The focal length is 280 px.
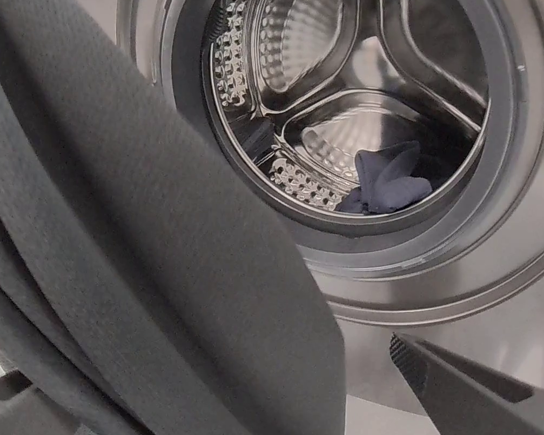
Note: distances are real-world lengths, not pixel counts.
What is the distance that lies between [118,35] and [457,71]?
46.4cm

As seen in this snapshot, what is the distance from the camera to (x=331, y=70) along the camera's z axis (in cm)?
43.6

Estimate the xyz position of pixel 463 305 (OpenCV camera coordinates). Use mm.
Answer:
(171, 80, 222)

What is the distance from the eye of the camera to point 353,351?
349 mm

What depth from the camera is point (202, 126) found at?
319 mm

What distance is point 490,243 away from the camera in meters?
0.185

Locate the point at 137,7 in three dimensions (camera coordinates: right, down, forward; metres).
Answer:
(-0.139, -0.219, 0.227)

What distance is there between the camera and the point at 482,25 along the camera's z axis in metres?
0.112

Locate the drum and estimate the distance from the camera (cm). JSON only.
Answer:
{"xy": [336, 51], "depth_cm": 40.9}

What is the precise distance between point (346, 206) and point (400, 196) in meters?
0.108

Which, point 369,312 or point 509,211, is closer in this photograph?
point 509,211

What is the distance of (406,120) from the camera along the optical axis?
0.426 meters

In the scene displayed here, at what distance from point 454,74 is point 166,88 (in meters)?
0.402

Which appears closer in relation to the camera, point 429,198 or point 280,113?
point 429,198

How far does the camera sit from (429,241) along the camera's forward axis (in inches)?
8.17

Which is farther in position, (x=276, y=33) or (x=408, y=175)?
(x=276, y=33)

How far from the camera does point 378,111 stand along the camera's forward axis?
443 mm

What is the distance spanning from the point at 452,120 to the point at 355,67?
17.8 centimetres

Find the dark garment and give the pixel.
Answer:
(91, 213)
